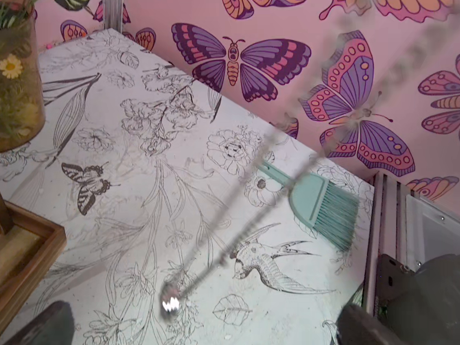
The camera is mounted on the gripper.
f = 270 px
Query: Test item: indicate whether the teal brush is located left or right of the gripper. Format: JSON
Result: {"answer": "right"}
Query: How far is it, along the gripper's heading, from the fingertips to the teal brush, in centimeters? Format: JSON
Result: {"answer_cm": 33.0}
